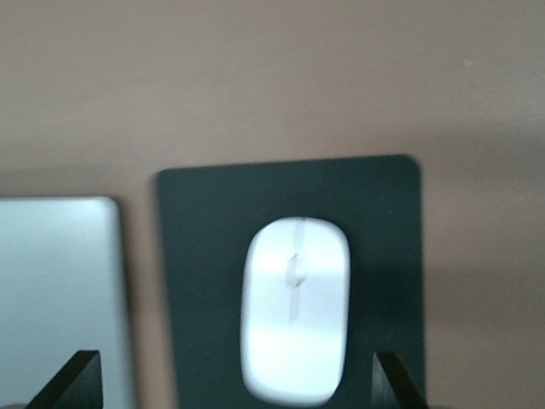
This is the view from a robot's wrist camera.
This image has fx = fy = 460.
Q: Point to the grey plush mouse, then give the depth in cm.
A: Not in view
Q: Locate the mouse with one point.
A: x=295, y=310
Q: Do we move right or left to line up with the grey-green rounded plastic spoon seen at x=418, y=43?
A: Not in frame
